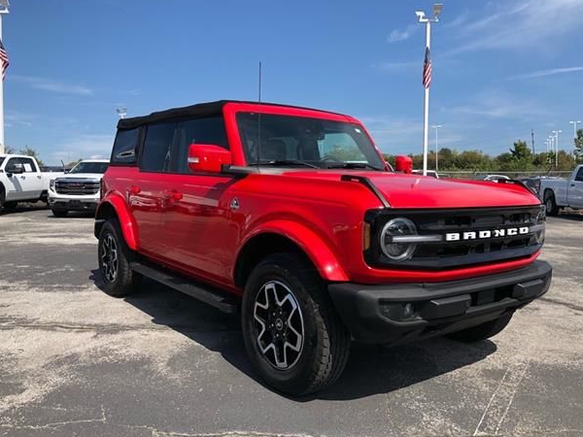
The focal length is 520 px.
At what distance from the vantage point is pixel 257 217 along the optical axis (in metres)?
3.57

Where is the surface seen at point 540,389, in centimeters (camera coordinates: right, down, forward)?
(169, 116, 349)

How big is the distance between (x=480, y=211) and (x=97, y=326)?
11.7ft

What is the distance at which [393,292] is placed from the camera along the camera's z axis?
111 inches

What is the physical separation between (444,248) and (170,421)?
1923 mm

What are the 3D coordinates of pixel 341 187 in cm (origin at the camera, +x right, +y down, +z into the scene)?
(30, -18, 308)

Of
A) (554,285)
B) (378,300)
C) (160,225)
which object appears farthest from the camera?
(554,285)

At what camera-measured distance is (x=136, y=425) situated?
3.02 m

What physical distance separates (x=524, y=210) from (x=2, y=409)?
362 centimetres

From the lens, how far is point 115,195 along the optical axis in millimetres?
5994

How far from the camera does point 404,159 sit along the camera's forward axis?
5503 mm

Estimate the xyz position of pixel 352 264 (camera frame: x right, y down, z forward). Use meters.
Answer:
(0.34, 0.26, 2.93)

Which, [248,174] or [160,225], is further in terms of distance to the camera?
[160,225]

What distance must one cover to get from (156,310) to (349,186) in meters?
3.16

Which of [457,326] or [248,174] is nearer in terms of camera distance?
[457,326]

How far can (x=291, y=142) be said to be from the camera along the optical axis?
14.5 ft

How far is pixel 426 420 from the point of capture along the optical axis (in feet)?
10.1

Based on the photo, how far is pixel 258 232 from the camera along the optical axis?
3.51m

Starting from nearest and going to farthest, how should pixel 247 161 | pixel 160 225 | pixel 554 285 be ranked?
1. pixel 247 161
2. pixel 160 225
3. pixel 554 285

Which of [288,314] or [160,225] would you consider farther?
[160,225]

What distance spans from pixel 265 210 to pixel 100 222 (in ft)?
11.7

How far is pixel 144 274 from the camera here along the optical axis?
17.2 ft

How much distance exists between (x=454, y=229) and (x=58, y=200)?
14.9 m
